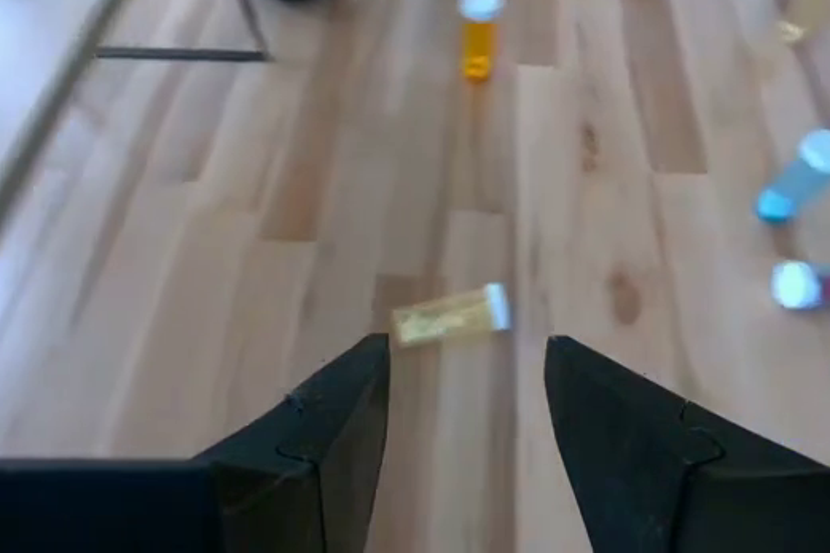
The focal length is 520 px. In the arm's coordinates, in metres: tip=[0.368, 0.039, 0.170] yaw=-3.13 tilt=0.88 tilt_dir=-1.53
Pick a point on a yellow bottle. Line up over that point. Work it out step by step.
Yellow bottle: pixel (451, 316)
Spot straight below the gripper: (464, 485)
Gap right in the picture ≈ -0.005 m
Gap up in the picture ≈ 0.096 m
Picture right, in the arm's axes = (cos(yaw), sin(yaw)) = (cos(-3.13), sin(-3.13)) = (-1.000, -0.012)
Picture up, in the arm's axes = (-sin(yaw), cos(yaw)) = (0.012, -1.000)
Move = gap right * picture right + gap up * picture up = -0.005 * (-1.000, -0.012) + 0.096 * (0.012, -1.000) = (0.006, -0.096) m
Goal = tip + move = (0.368, 0.039) + (0.006, -0.096) = (0.374, -0.057) m
Length of the move = sqrt(0.006^2 + (-0.096)^2) = 0.096 m
Lined up before moving (within 0.02 m)? 0.096 >= 0.02, so no
